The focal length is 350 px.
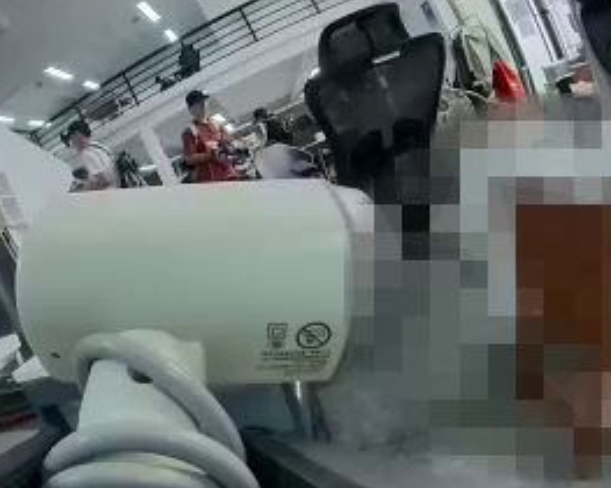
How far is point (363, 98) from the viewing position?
3.838 ft

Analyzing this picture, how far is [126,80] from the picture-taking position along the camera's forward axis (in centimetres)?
592.6

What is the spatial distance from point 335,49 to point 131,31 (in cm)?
689.0

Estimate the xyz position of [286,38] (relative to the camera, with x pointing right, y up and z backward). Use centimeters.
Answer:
(-11.0, 372.4, -609.6)

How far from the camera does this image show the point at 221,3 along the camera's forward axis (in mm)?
5941

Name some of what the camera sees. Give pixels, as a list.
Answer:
- hair dryer (189,275)

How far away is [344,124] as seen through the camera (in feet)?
3.986

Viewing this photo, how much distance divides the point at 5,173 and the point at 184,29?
5.027m

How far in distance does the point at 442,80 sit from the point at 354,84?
1.121 feet

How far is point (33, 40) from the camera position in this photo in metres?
4.681

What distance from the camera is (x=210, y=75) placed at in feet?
19.700

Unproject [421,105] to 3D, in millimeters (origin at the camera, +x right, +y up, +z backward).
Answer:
(423, 467, -1256)

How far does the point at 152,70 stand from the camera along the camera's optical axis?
6113 millimetres

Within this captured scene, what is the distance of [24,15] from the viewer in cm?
420.9
